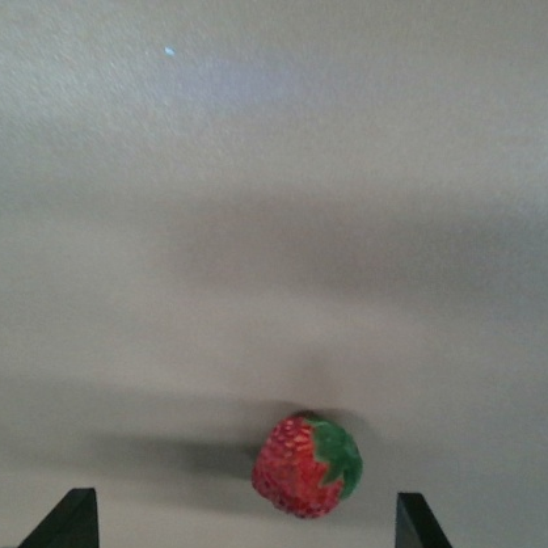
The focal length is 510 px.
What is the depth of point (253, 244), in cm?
15.7
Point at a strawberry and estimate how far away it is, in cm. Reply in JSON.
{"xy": [310, 466], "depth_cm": 15.8}
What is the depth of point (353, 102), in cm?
14.4
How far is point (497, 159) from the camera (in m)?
0.149
